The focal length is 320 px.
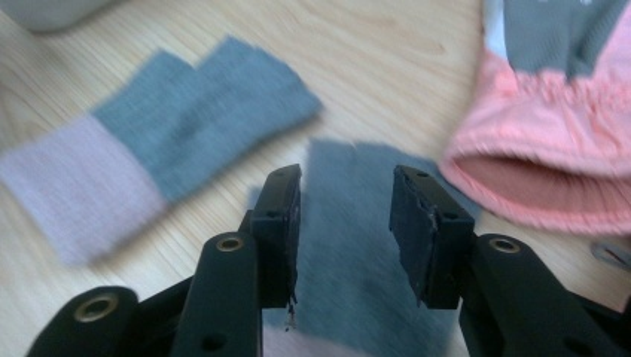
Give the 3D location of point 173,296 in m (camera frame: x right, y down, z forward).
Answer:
(-0.029, 0.024, 0.065)

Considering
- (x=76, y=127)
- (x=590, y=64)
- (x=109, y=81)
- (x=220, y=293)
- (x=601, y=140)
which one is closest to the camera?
(x=220, y=293)

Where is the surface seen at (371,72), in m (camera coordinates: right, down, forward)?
(0.037, -0.070, 0.213)

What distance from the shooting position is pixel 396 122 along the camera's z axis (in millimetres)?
193

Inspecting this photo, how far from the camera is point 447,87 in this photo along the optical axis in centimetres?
20.5

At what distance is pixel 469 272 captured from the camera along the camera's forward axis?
0.068 m

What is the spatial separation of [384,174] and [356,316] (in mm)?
71

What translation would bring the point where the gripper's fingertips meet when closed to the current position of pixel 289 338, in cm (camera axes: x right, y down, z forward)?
(-2.0, 6.4, 3.0)

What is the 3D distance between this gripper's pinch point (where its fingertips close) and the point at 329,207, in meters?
0.052

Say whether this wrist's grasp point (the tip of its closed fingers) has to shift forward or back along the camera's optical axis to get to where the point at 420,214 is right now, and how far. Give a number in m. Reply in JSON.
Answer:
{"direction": "back", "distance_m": 0.031}

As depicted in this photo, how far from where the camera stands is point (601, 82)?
148mm

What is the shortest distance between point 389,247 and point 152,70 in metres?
0.181

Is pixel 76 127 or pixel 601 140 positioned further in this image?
pixel 76 127

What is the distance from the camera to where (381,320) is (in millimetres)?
141

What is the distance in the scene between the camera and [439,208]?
7.4cm

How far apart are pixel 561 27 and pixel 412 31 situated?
0.291 feet

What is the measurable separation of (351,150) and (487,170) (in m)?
0.068

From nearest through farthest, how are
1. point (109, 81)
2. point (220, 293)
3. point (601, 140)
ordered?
point (220, 293)
point (601, 140)
point (109, 81)

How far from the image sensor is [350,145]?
0.183m

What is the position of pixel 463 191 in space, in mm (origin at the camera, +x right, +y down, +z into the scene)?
(73, 6, 158)

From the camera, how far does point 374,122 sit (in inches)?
7.64

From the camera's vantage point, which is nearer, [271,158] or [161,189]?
[161,189]

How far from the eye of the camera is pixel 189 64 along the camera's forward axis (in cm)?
21.5

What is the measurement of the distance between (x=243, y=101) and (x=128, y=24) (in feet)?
0.433

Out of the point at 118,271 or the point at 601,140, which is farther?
the point at 118,271

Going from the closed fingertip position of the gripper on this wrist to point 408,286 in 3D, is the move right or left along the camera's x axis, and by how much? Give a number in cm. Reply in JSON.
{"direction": "right", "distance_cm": 3.4}

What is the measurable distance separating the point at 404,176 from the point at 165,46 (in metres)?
0.211
